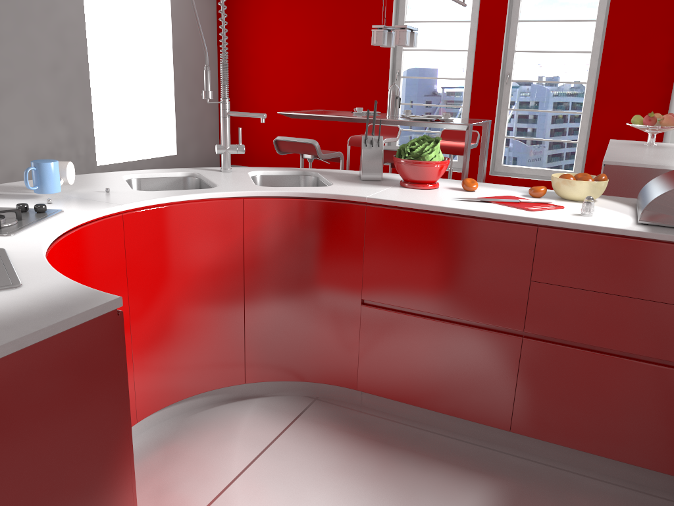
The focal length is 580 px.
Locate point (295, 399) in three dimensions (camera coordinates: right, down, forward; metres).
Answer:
(-0.17, 0.61, 2.43)

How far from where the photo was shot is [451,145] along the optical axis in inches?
219

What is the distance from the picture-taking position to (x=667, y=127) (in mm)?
4392

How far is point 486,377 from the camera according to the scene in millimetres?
2085

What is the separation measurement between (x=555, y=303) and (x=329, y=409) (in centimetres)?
99

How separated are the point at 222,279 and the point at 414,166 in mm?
853

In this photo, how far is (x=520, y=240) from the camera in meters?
1.92

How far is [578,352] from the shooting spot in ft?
6.30

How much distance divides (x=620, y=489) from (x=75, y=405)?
5.80ft

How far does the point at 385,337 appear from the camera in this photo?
2.22 m

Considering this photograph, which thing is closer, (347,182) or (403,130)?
(347,182)

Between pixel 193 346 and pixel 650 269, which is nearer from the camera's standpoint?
pixel 650 269

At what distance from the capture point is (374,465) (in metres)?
2.04

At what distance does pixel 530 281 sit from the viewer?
1935mm

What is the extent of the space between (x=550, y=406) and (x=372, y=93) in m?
5.68

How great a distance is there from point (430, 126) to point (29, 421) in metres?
4.10

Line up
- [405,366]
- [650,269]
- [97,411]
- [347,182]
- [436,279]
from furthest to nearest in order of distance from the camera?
[347,182] → [405,366] → [436,279] → [650,269] → [97,411]

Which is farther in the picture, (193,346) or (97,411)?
(193,346)

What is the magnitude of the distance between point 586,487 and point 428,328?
74 centimetres

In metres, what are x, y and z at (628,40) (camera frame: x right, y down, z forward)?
(2.92, -2.12, 5.83)

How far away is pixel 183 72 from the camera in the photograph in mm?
7381

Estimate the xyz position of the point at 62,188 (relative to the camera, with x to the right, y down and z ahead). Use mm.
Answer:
(-971, -227, 2063)

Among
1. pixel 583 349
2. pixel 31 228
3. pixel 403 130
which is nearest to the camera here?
pixel 31 228
